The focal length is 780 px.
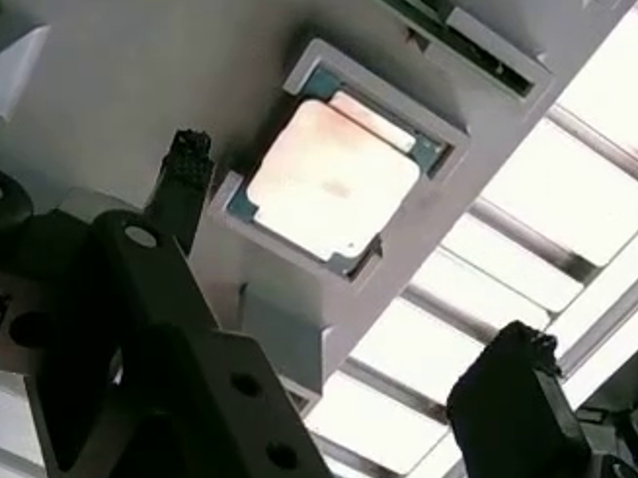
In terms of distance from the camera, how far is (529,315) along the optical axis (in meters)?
0.290

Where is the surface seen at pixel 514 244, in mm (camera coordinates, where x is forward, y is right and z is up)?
(277, 69, -2)

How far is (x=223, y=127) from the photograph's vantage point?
249mm

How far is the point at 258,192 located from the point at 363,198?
33 millimetres

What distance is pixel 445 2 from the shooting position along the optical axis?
0.731ft

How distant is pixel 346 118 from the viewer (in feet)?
0.768

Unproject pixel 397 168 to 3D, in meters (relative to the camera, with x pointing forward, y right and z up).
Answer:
(0.240, 0.024, 0.021)

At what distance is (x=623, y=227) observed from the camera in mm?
273

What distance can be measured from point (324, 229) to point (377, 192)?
0.068ft

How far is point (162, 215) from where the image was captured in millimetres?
123

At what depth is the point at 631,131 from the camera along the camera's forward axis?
25.9 centimetres

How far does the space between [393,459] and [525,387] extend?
0.195 meters

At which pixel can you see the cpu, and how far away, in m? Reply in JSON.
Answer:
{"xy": [328, 180], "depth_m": 0.241}

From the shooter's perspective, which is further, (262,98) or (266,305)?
(266,305)

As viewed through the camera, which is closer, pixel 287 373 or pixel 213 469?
pixel 213 469

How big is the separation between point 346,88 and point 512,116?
54mm

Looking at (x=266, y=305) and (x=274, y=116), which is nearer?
(x=274, y=116)

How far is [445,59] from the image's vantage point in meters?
0.216
